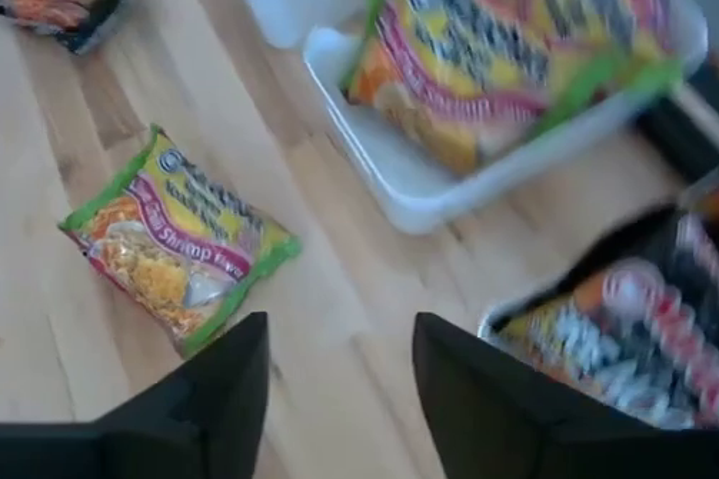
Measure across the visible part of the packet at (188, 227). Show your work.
Real size ≈ 9.6 cm
Edge pixels: (127, 291), (225, 189)
Size in the image = √((225 − 127)² + (291 − 189)²) = 141 px
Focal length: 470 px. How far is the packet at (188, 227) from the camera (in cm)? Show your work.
Depth = focal length × real size / size in the image = 470 × 9.6 / 141 = 32.0 cm
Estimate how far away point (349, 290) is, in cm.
32.4
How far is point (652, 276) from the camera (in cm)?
19.9
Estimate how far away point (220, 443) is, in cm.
6.5
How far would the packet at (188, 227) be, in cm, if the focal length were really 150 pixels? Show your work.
Depth = focal length × real size / size in the image = 150 × 9.6 / 141 = 10.2 cm
